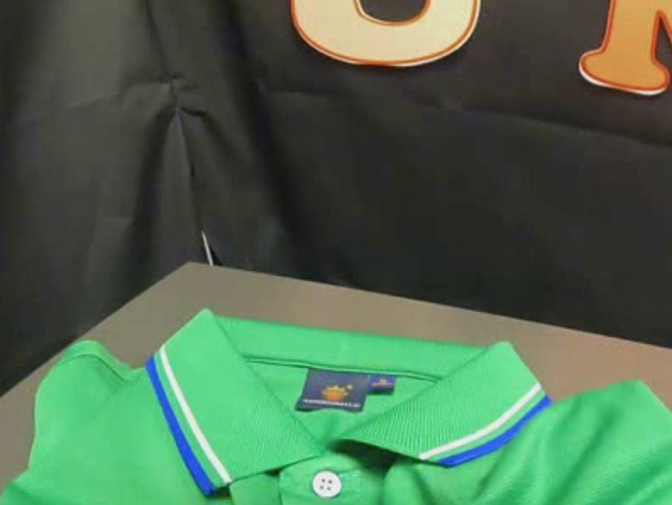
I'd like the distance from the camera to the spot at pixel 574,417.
17.8 centimeters
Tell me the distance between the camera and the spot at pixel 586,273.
81.5 centimeters
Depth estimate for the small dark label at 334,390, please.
22.8 centimeters
